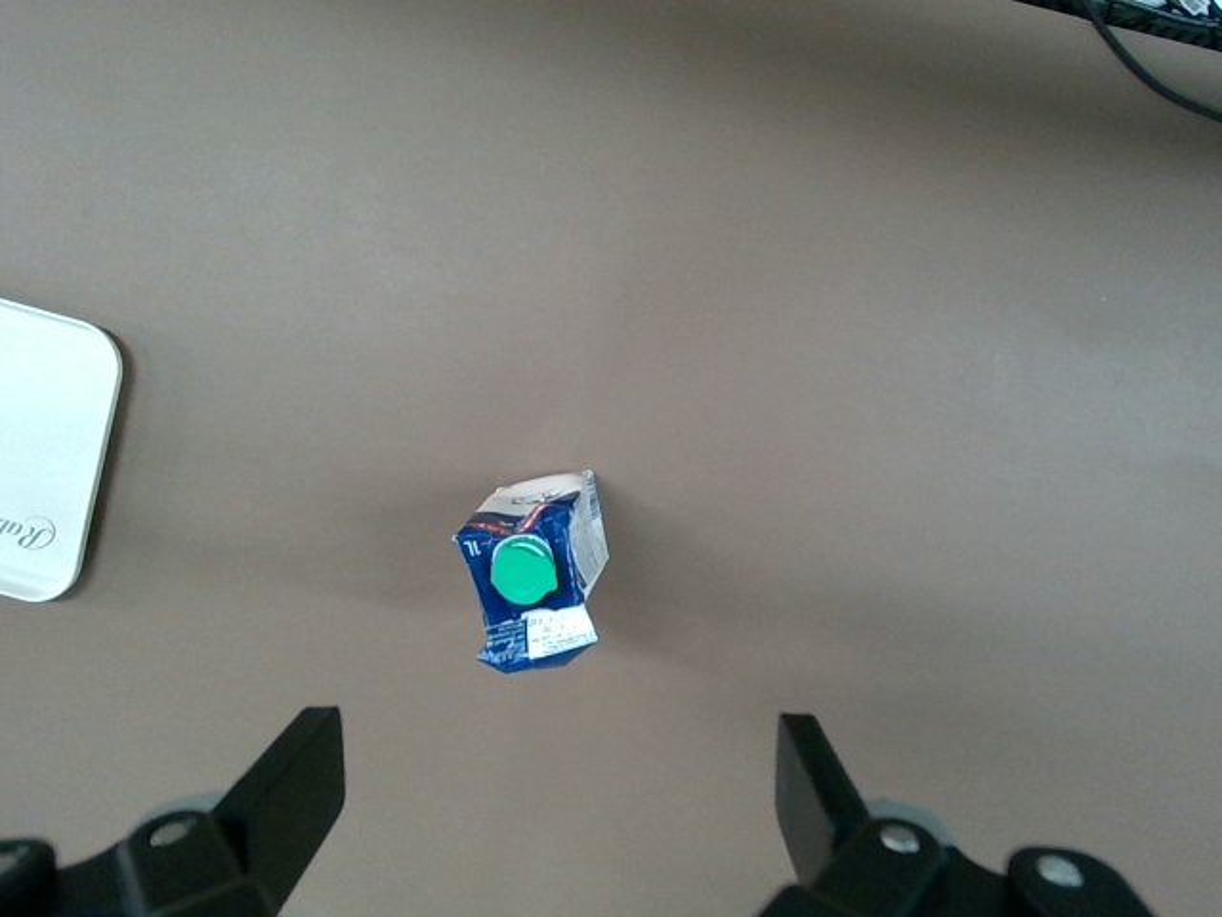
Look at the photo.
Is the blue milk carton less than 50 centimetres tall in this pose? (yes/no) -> yes
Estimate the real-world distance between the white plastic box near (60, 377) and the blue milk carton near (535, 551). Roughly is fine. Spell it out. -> forty-four centimetres
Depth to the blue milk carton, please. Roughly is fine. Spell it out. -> thirty-seven centimetres
